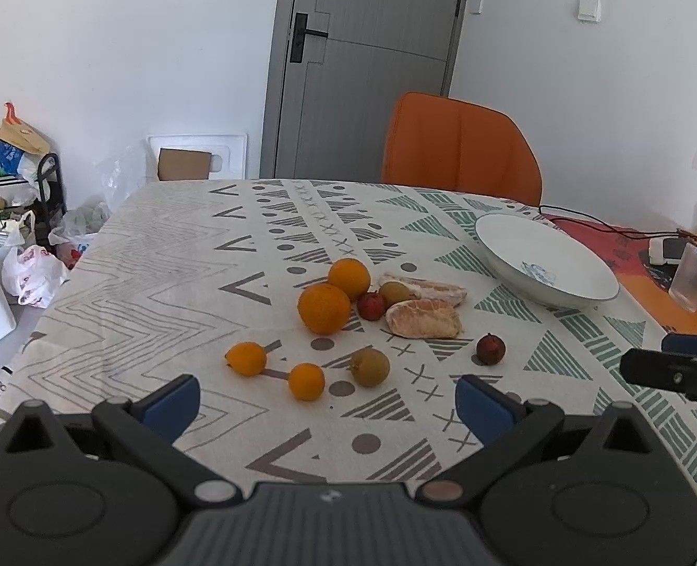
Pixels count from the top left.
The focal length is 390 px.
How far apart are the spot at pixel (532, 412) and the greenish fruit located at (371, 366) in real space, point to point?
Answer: 17.2 cm
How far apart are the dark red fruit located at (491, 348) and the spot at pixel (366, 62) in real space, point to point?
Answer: 164.7 cm
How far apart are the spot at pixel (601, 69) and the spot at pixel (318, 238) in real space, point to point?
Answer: 112.3 cm
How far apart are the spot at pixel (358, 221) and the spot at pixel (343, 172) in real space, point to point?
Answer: 141.5 cm
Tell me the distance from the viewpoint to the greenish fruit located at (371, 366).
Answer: 25.9 cm
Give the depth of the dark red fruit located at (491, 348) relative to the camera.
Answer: 29.8 cm
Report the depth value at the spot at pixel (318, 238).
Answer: 43.5 cm
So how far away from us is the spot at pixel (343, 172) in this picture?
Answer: 182.6 cm
